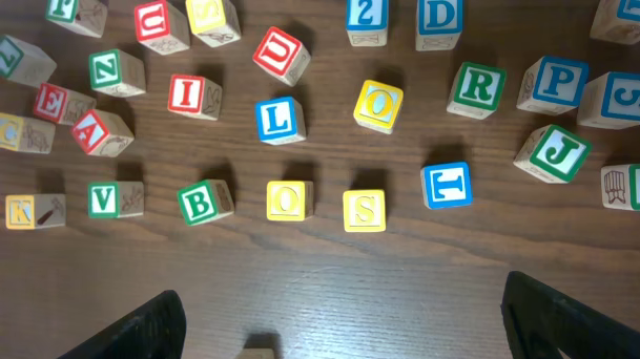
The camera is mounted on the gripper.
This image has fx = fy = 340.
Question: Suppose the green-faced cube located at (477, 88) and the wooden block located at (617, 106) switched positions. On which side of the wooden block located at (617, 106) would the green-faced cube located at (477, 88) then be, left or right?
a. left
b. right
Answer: b.

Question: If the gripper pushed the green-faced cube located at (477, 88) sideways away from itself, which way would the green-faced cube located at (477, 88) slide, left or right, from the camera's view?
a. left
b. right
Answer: b.

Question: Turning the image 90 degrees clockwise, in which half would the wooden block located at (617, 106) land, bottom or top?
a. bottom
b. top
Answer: a.

